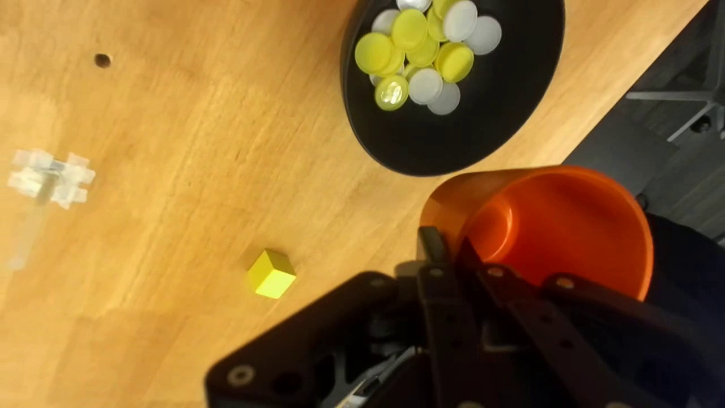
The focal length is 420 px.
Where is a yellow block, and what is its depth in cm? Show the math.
Location: (270, 275)
Edges: (256, 293), (286, 256)
Apparent size = √((286 - 256)² + (293 - 256)²) = 48 px
Actual size ≈ 4.7 cm
Distance from the camera = focal length × actual size / apparent size = 420 × 4.7 / 48 = 41.1 cm
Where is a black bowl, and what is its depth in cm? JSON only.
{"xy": [421, 143], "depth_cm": 37.3}
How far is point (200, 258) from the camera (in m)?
0.403
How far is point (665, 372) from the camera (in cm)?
9.9
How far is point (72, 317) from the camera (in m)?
0.394
